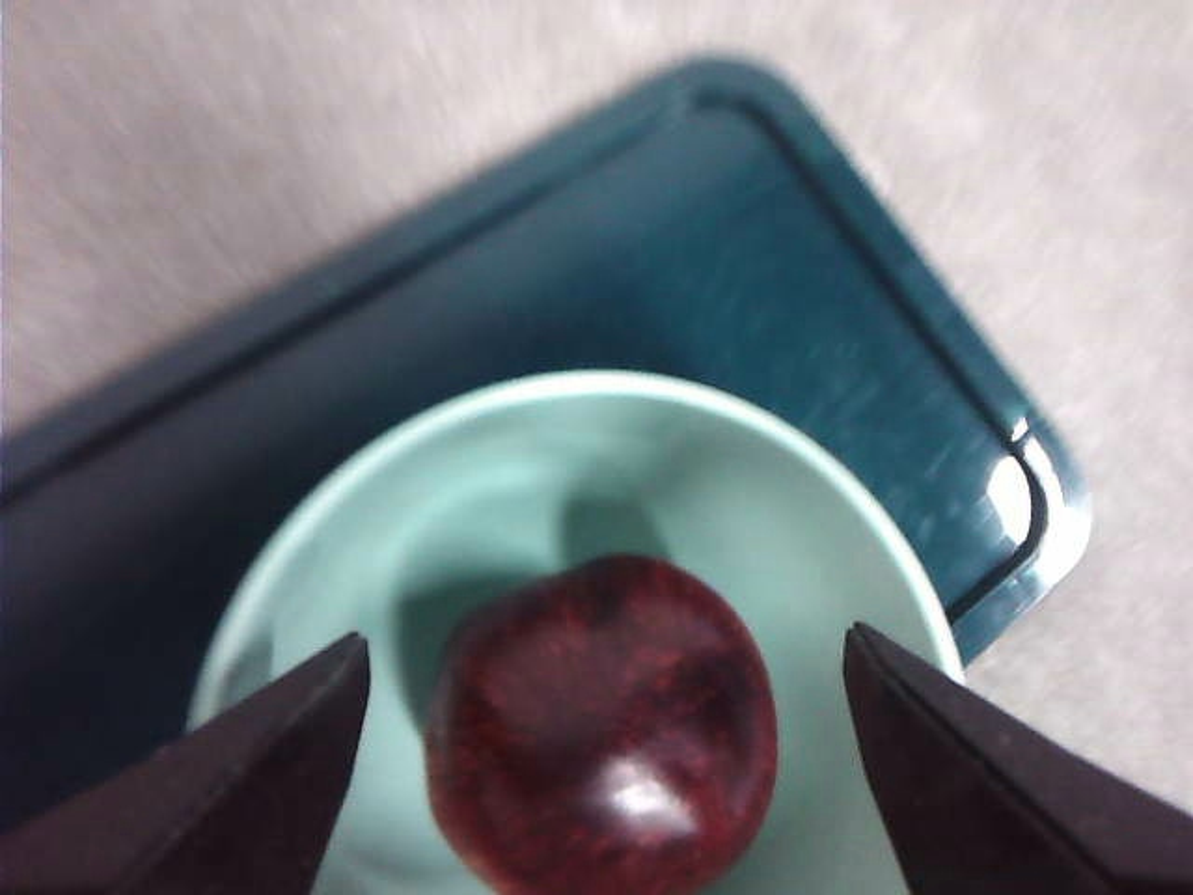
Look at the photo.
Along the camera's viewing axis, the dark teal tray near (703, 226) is 9 inches out.
